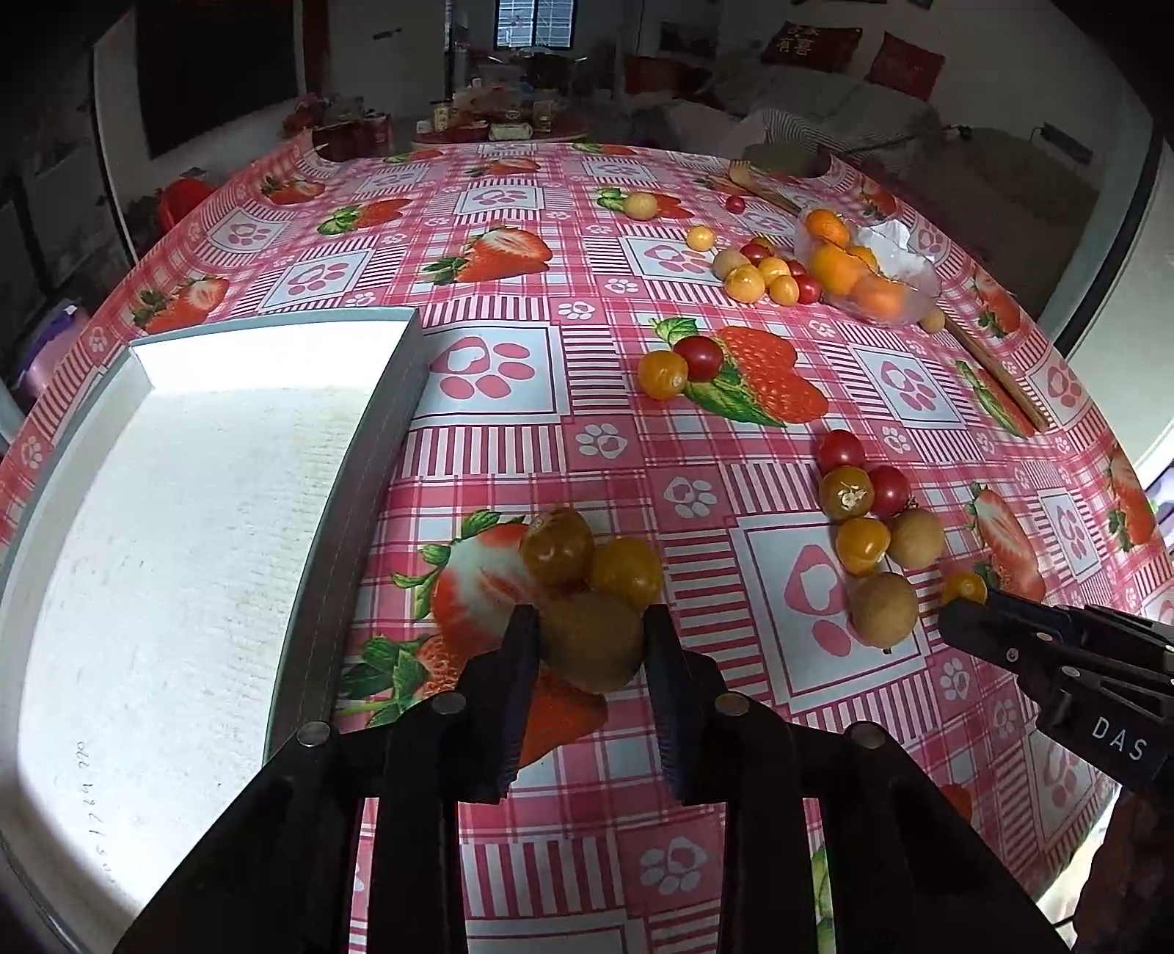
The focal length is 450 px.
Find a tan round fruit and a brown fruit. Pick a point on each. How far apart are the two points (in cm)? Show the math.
Tan round fruit: pixel (588, 634), depth ~ 10.8 cm
Brown fruit: pixel (919, 538), depth ~ 14.0 cm
Offset in the image plane ~ 12.7 cm
Depth offset = 14.0 - 10.8 = 3.2 cm
Straight-line distance = sqrt(offset in the image plane**2 + depth offset**2) = sqrt(12.7**2 + 3.2**2) = 13.1 cm
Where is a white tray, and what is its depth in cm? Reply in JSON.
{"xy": [246, 435], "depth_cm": 15.8}
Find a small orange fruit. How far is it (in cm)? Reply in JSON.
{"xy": [825, 223], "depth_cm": 25.5}
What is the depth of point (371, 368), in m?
0.177
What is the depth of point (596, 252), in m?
0.272
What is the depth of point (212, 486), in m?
0.141
